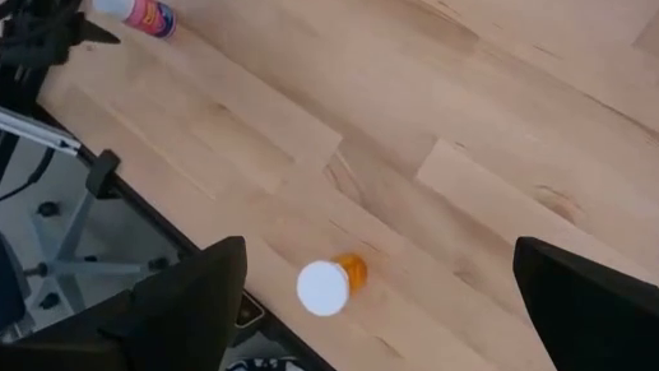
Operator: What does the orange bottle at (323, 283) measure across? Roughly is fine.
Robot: 4 centimeters.
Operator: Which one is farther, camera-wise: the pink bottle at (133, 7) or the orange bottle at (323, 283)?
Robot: The pink bottle.
